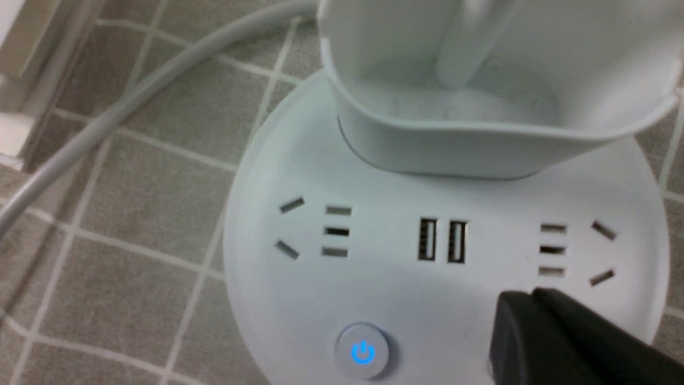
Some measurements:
Q1. What's the range from the camera to the spot at [219, 337]?
A1. 17.3 cm

Q2. At what distance from the camera does the spot at [371, 156] appear?
A2. 13.6 cm

Q3. Looking at this photo, what's the depth of the spot at [512, 176]?
A3. 13.9 cm

Q4. How far off is the spot at [70, 66] from whoever took this picture?
A4. 18.4 cm

Q5. How far off is the spot at [453, 220] from whoever took this picture?
A5. 14.4 cm

